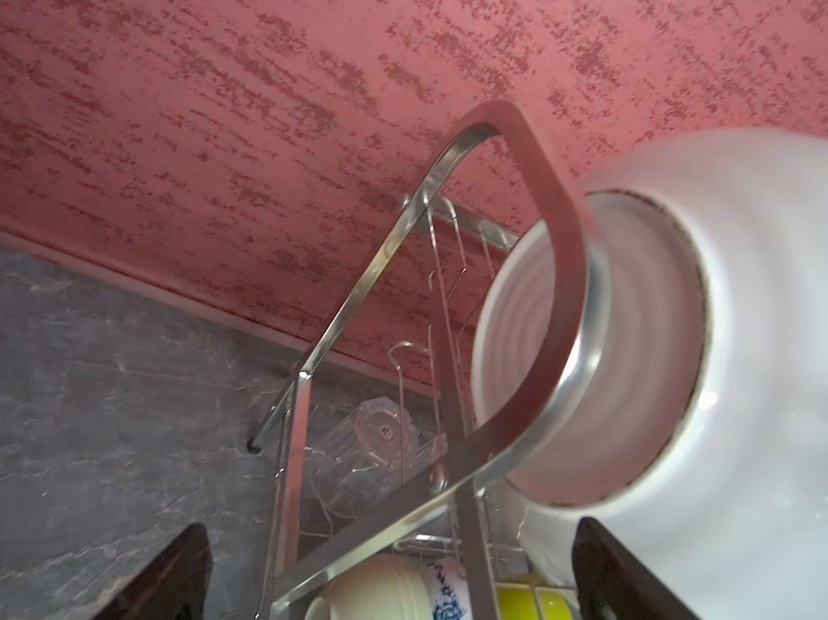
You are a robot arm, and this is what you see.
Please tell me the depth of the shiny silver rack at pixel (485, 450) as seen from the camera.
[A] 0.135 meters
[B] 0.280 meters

[A]

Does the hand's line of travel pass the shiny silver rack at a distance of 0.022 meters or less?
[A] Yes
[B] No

[B]

